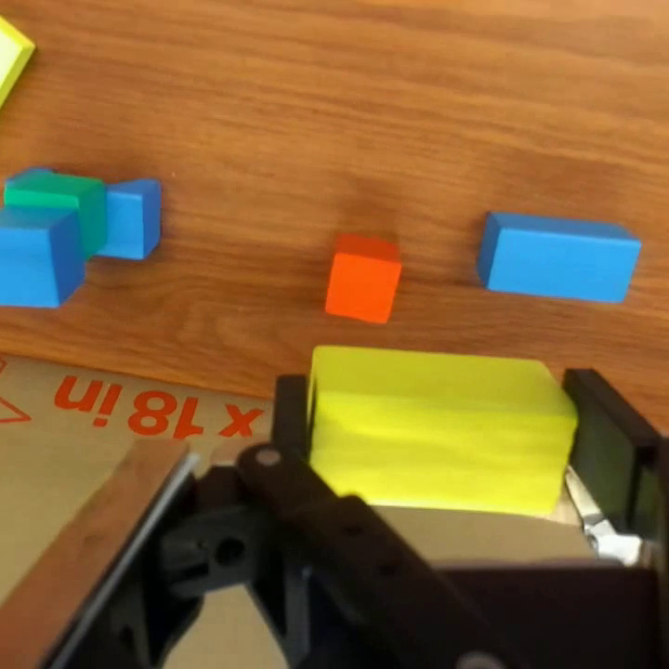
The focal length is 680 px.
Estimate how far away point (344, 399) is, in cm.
15.1
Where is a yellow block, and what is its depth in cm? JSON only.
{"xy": [443, 432], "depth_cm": 15.3}
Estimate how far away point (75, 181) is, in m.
0.283
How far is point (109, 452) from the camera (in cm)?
31.5
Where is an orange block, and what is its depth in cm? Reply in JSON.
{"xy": [364, 279], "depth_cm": 29.7}
